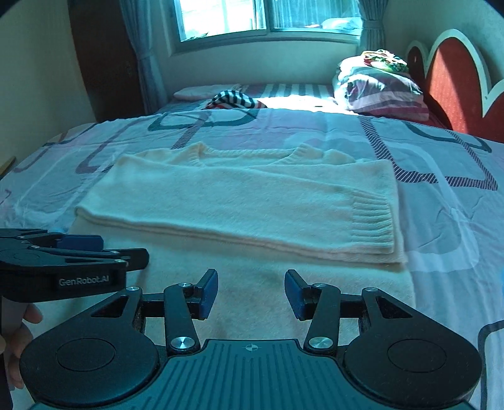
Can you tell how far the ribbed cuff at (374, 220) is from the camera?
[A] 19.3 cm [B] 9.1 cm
[A] 19.3 cm
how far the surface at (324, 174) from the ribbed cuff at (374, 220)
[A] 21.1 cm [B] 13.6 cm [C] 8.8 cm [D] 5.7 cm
[C] 8.8 cm
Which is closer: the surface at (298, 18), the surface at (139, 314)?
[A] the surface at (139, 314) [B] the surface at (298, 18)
[A] the surface at (139, 314)
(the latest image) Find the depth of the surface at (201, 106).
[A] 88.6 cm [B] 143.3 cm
[B] 143.3 cm
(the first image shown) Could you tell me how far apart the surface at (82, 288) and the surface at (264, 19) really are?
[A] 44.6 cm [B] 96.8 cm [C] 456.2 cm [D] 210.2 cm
[D] 210.2 cm
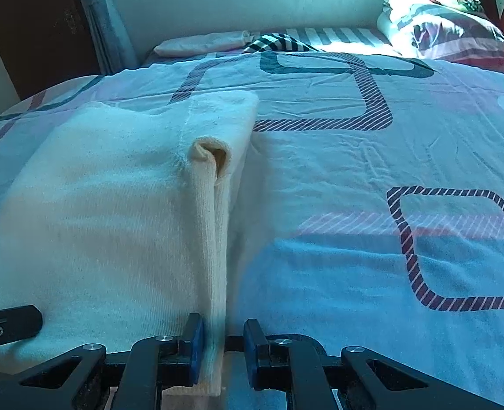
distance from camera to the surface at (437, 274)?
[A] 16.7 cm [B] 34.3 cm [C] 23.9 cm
[A] 16.7 cm
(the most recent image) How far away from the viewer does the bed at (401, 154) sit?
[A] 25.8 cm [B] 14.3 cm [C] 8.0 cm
[A] 25.8 cm
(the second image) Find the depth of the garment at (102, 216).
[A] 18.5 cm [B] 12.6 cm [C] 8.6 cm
[A] 18.5 cm
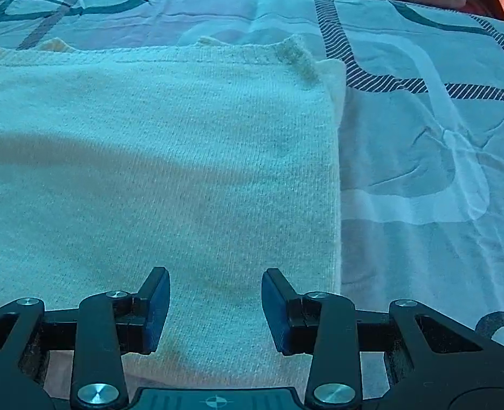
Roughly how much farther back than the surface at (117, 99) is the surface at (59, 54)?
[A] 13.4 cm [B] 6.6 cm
[B] 6.6 cm
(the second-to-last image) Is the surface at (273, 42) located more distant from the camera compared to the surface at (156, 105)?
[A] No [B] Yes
[B] Yes
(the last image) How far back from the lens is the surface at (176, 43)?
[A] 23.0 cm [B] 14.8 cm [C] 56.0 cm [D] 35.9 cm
[D] 35.9 cm
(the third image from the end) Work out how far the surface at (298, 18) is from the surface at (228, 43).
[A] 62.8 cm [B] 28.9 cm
[A] 62.8 cm
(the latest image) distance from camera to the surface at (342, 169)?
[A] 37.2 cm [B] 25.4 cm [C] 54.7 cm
[B] 25.4 cm
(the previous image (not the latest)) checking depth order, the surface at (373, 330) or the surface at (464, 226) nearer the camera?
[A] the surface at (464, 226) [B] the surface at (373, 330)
[B] the surface at (373, 330)
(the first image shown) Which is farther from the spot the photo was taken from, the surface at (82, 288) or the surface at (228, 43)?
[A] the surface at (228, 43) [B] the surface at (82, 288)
[A] the surface at (228, 43)
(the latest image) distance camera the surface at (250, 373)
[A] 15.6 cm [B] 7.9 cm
[A] 15.6 cm
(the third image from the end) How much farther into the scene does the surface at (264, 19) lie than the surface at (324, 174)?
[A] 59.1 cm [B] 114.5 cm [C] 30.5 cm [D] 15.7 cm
[B] 114.5 cm
